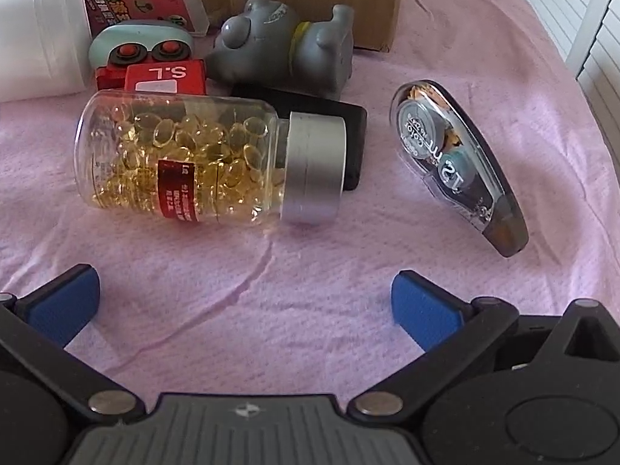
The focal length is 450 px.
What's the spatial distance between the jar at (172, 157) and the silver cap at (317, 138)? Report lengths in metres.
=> About 0.049 metres, straight-line.
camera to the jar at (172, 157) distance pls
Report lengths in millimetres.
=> 151 millimetres or so.
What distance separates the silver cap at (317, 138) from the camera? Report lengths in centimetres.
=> The depth is 14.8 centimetres.
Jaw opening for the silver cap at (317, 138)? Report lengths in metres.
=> Best guess: 0.019 metres.
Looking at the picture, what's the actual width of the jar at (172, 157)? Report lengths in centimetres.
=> 4.4 centimetres, roughly.
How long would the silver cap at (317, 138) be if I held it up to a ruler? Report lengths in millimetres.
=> My estimate is 38 millimetres.
